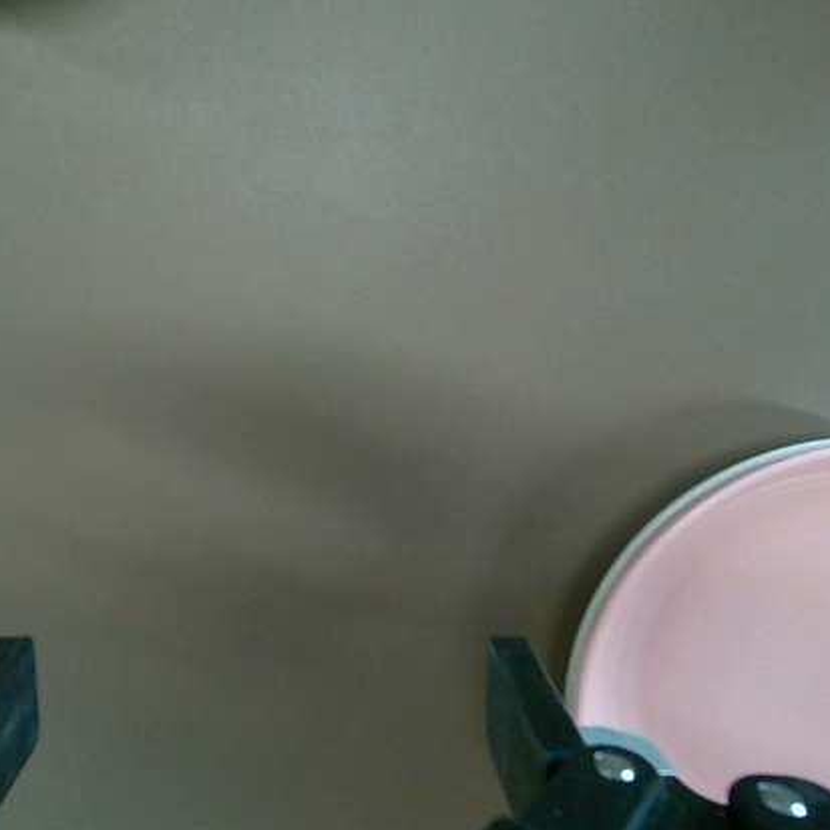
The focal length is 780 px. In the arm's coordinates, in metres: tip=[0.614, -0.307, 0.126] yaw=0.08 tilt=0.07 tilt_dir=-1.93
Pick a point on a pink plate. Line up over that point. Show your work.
Pink plate: pixel (768, 638)
Spot straight below the gripper: (295, 470)
Offset right in the image: about 0.177 m
Offset up in the image: about -0.063 m
Image right, in the arm's axes = (cos(yaw), sin(yaw)) = (cos(0.08), sin(0.08)) = (0.997, 0.080)
Image up, in the arm's axes = (-sin(yaw), cos(yaw)) = (-0.080, 0.997)
Move = offset right * image right + offset up * image up = 0.177 * (0.997, 0.080) + (-0.063) * (-0.080, 0.997) = (0.182, -0.049) m
New position = tip + move = (0.614, -0.307) + (0.182, -0.049) = (0.796, -0.356) m
Length of the move = sqrt(0.182^2 + (-0.049)^2) = 0.188 m
Lined up before moving (within 0.02 m)? 0.188 >= 0.02, so no
